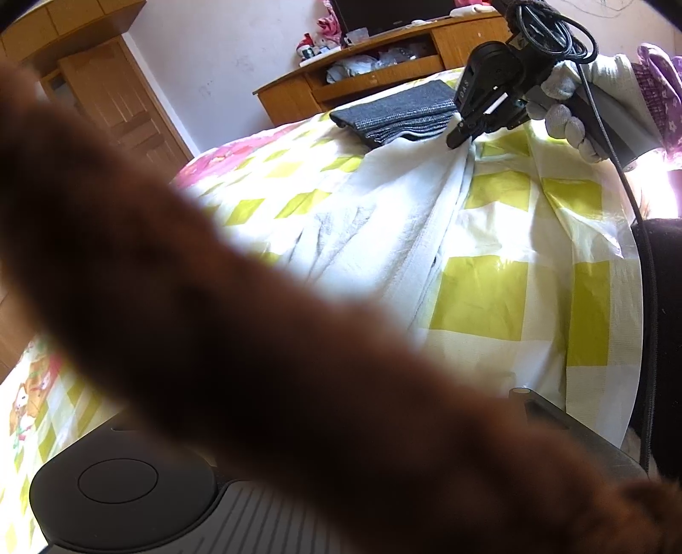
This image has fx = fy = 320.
Q: Need depth of the surface at 232,65 from the camera. (Unit: millimeters)
A: 1765 mm
Q: In terms of distance to the camera, which is greater: the surface at 256,154 or the low wooden cabinet at 384,56?
A: the low wooden cabinet at 384,56
Q: Does the gap between the lens and the surface at 277,94 exceed 2000 mm?
A: no
Q: Which object, the grey knitted glove at 567,119 or the surface at 240,119, has more distance to the camera?
A: the surface at 240,119
Q: Pick the nearer of the surface at 149,55 and the surface at 448,193.
A: the surface at 448,193
Q: i need the depth for the surface at 409,254
(Unit: millimeters)
A: 199 mm
Q: I'm wondering how far the grey knitted glove at 567,119 is from the low wooden cabinet at 384,56. (Unit: millimeters)
A: 1195 mm
